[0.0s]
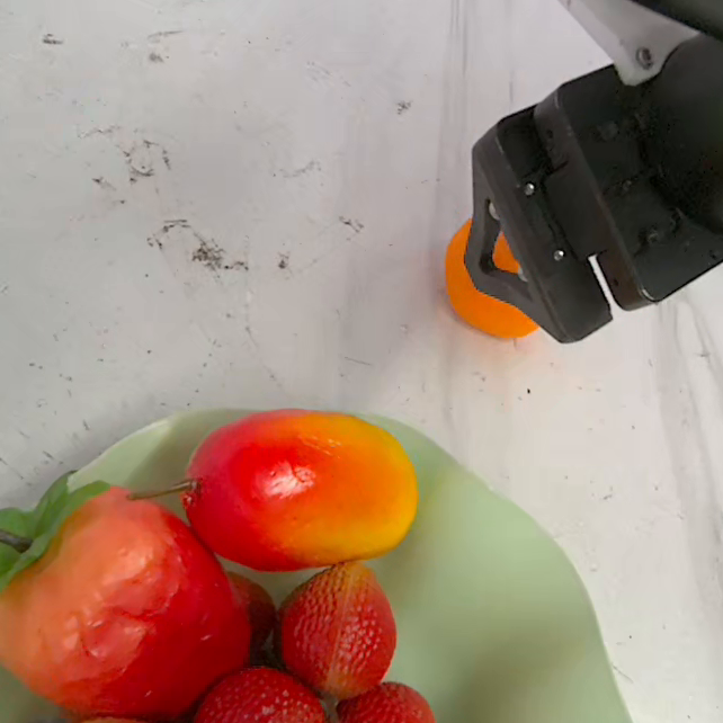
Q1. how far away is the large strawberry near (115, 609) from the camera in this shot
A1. Roughly 205 millimetres

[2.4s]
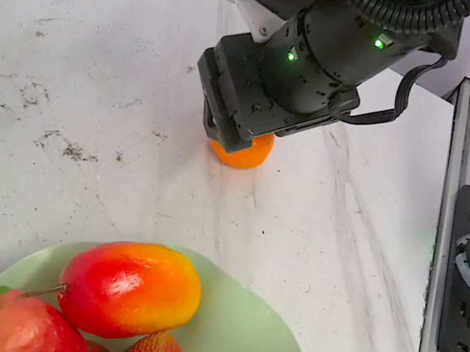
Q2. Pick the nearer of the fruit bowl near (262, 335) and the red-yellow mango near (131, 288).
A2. The red-yellow mango

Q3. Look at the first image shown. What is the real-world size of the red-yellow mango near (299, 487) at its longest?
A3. Roughly 73 millimetres

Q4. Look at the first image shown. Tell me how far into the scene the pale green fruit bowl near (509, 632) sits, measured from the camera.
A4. Roughly 270 millimetres

